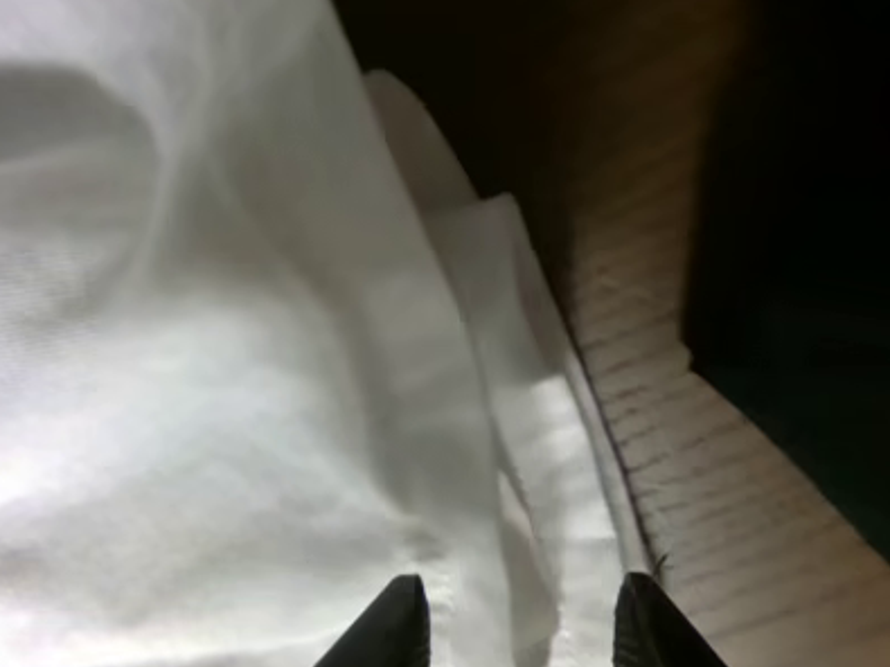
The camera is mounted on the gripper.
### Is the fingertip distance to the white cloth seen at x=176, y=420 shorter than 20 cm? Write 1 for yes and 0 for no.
1

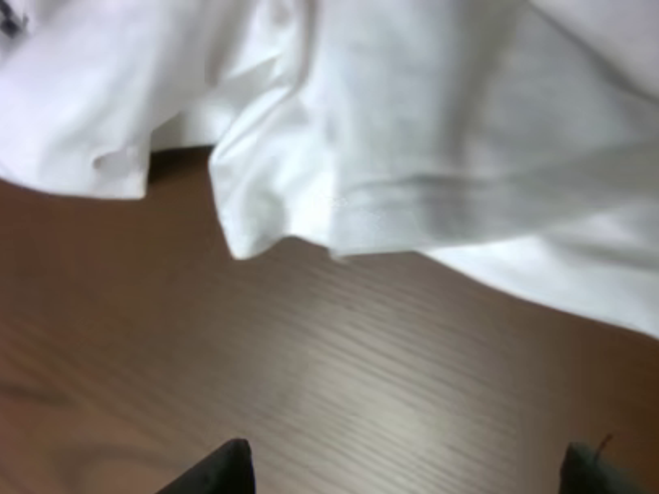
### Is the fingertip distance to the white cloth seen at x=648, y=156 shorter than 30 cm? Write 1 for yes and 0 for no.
1

